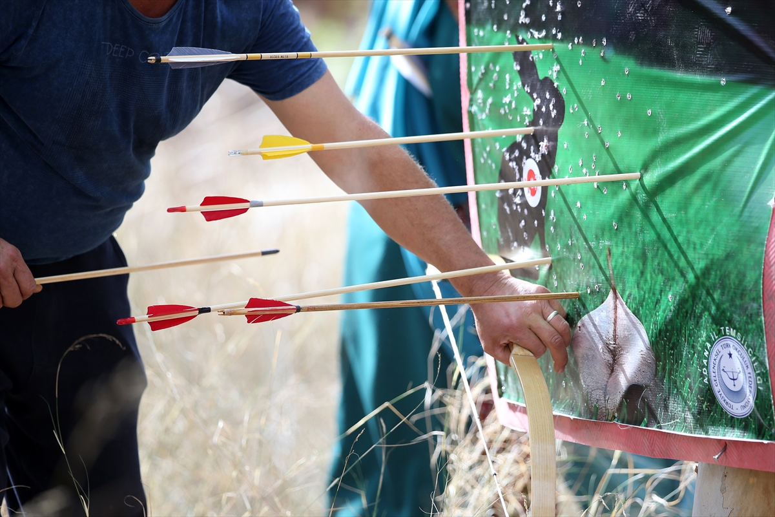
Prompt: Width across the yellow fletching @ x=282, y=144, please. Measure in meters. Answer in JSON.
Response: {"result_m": 0.03}

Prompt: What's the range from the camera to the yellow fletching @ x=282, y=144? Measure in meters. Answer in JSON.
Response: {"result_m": 1.67}

